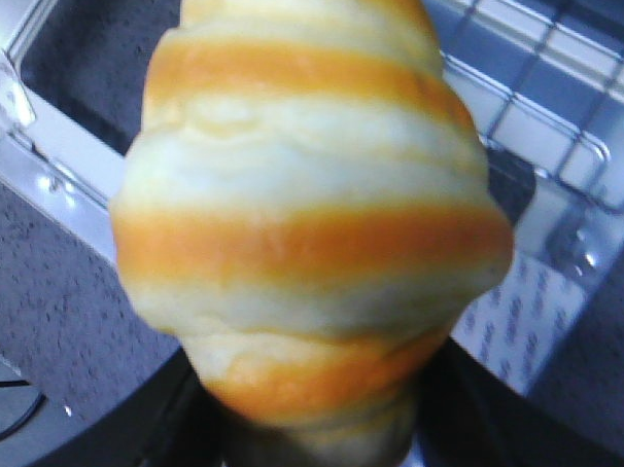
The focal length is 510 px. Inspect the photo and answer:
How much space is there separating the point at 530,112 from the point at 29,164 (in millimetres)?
212

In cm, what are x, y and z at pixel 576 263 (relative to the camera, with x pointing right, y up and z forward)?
(9.5, -1.1, 18.6)

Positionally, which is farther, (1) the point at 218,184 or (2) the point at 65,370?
(2) the point at 65,370

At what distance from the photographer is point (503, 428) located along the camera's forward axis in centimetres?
7.3

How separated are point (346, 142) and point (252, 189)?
0.02 metres

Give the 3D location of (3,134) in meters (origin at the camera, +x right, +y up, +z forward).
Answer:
(-0.139, 0.045, 0.228)

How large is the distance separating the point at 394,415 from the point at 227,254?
0.04 metres

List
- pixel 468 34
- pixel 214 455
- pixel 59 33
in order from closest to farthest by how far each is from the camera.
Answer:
pixel 214 455 → pixel 468 34 → pixel 59 33

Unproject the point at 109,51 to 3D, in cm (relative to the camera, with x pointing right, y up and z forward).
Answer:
(-10.5, 9.4, 26.1)

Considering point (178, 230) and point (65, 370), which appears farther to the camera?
point (65, 370)

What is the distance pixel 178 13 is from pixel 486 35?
0.508ft

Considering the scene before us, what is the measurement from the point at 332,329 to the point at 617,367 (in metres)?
0.18

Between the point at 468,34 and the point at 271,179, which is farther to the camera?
the point at 468,34

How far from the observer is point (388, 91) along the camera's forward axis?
8.4 centimetres

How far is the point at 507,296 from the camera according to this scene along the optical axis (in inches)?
7.48

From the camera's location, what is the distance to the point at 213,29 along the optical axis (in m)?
0.09

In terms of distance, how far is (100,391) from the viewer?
0.25 metres

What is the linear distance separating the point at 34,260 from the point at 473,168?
241mm

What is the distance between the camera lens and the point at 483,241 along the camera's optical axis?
87mm

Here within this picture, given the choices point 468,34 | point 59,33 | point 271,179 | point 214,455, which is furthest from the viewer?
point 59,33

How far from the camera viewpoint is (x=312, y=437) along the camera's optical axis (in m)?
0.09

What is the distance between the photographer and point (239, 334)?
0.263ft

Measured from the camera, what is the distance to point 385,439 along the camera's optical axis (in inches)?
3.65
